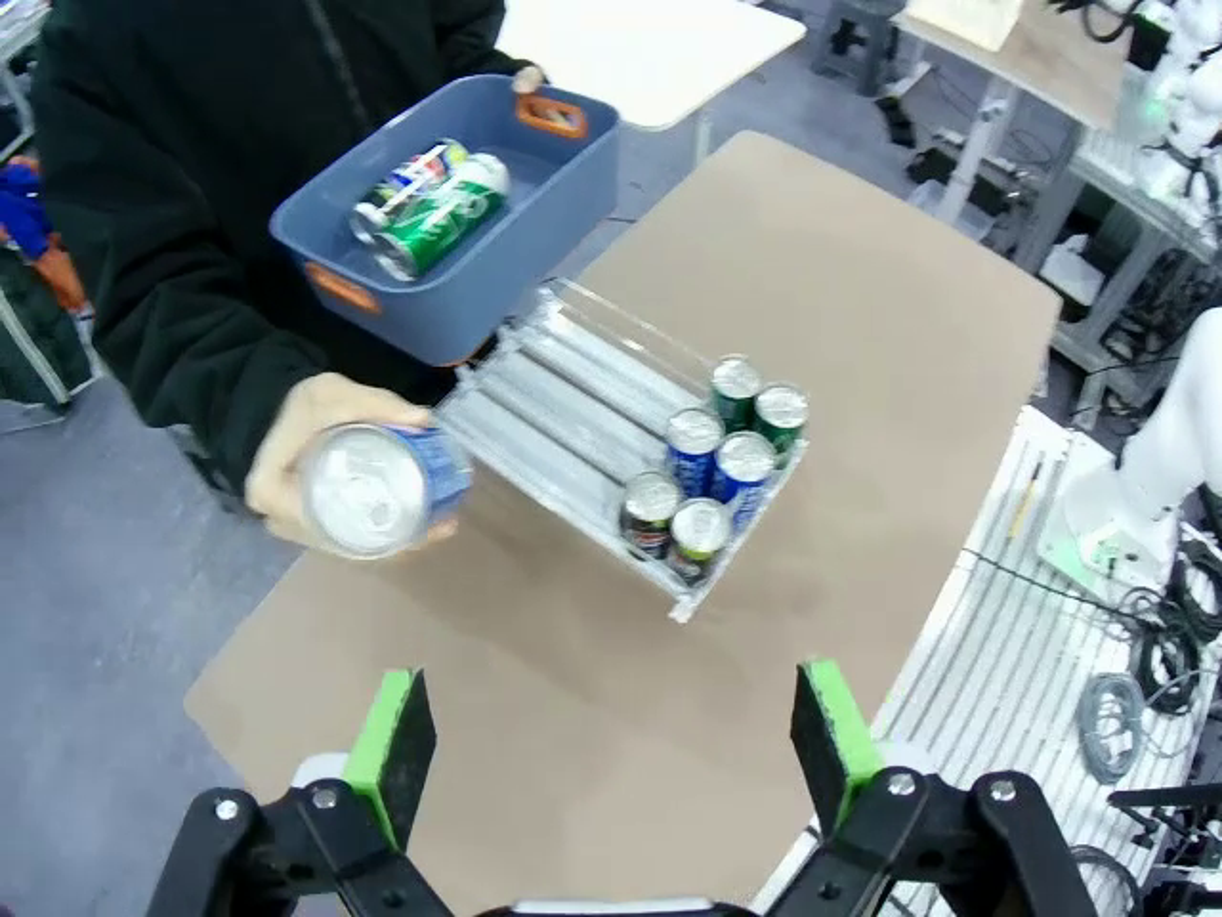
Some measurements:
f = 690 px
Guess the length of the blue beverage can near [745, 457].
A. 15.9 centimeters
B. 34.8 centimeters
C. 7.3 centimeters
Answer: C.
